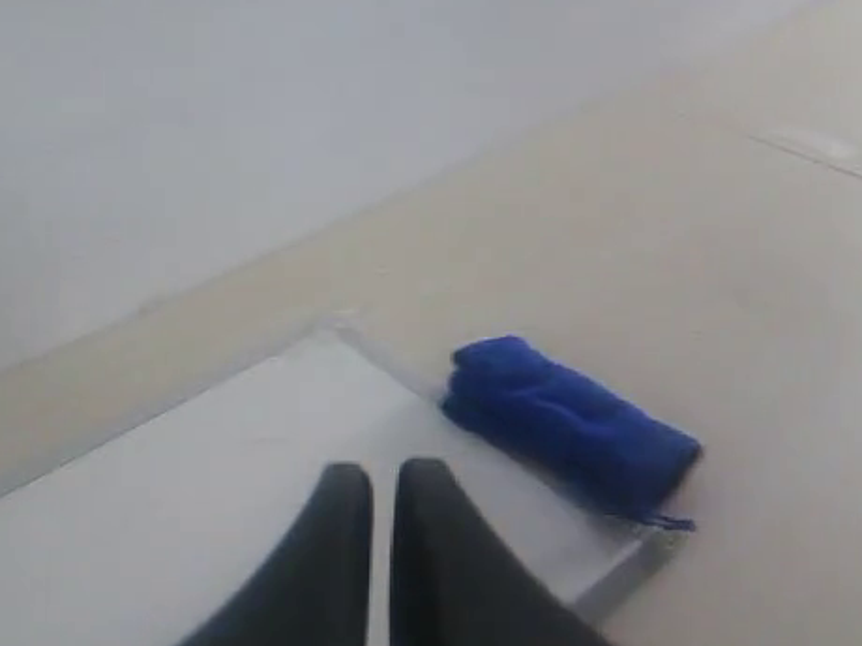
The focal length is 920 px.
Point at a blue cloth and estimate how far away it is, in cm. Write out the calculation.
Position in the image: (566, 418)
Edges: (454, 364), (675, 491)
Size in pixels = sqrt((675 - 454)**2 + (491 - 364)**2) = 255 px
Real size ~ 15.7 cm
Depth = focal length * real size / size in pixels = 920 * 15.7 / 255 = 56.6 cm
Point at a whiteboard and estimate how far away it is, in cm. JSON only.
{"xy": [72, 555], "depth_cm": 53.7}
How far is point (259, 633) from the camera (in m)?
0.077
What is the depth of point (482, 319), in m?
0.695
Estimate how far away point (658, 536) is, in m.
0.525
